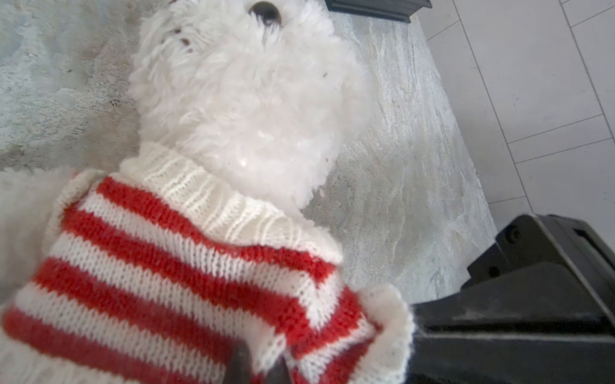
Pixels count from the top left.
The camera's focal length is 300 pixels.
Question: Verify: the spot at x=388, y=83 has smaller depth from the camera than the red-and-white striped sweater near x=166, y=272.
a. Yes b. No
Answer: b

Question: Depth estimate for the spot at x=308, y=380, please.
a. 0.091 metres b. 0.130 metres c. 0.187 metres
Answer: a

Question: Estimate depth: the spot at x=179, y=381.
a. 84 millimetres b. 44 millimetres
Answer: a

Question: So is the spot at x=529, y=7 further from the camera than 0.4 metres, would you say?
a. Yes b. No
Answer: a

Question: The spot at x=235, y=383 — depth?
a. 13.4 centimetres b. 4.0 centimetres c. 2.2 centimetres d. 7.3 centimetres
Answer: d

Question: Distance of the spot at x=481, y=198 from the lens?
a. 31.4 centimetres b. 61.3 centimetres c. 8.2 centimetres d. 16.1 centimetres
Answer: b

